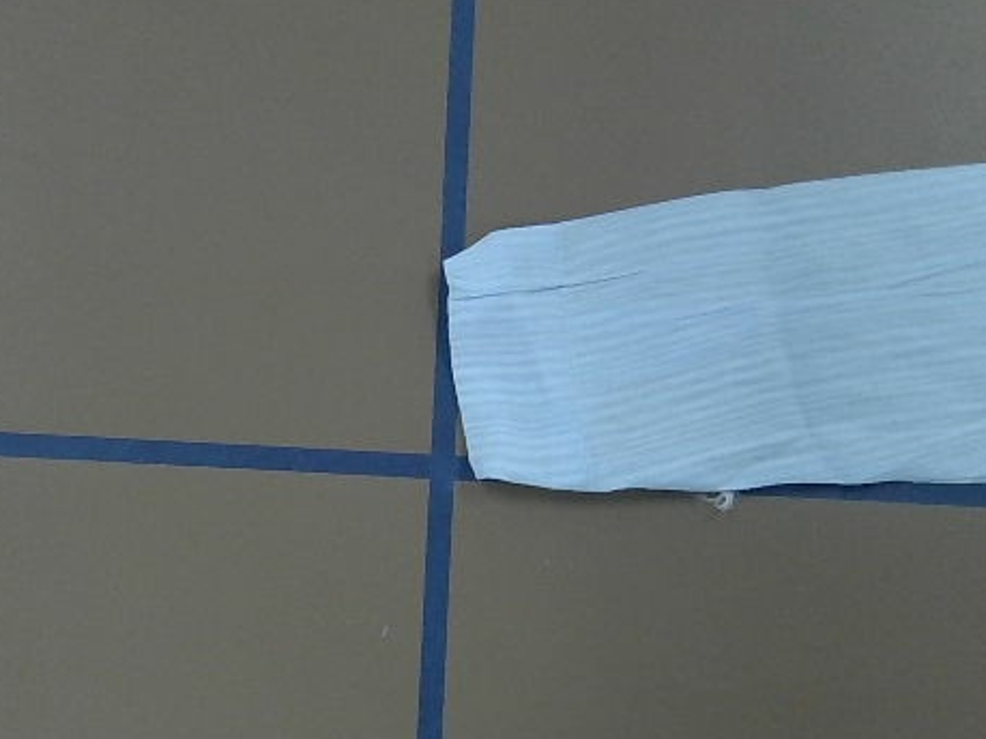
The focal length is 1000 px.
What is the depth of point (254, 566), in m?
0.400
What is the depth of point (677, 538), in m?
0.399
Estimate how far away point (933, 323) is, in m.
0.404
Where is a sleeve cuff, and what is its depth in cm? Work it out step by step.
Pixel: (750, 331)
Opposite edges: (745, 191), (763, 485)
Size in pixels = √((763 − 745)² + (485 − 191)²) = 295 px
Real size ≈ 12.1 cm
Distance = focal length × real size / size in pixels = 1000 × 12.1 / 295 = 41.0 cm
